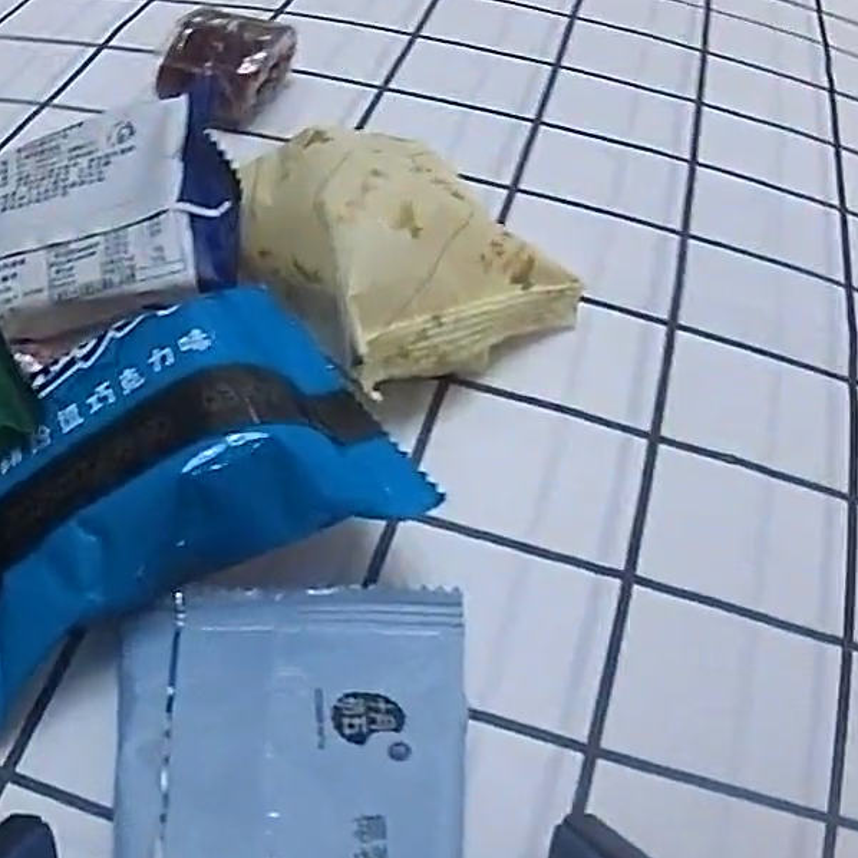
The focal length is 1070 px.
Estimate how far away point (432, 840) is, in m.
0.155
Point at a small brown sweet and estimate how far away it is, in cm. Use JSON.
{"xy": [247, 52], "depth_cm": 27.6}
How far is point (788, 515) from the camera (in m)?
0.215
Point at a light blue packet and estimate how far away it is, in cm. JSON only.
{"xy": [287, 732], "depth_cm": 17.0}
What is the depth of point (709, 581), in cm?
20.5
